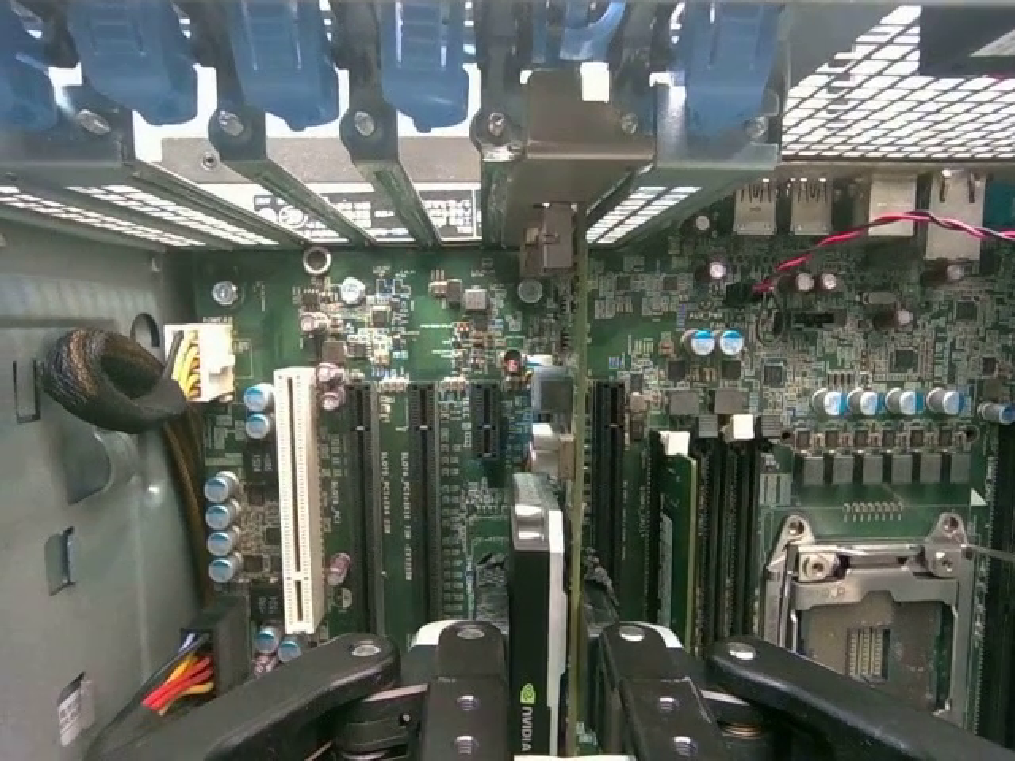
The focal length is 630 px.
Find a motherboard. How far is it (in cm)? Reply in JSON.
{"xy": [787, 451], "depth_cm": 21.5}
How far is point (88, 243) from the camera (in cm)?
16.0
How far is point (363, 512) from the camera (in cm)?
21.0
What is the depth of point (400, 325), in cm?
20.7
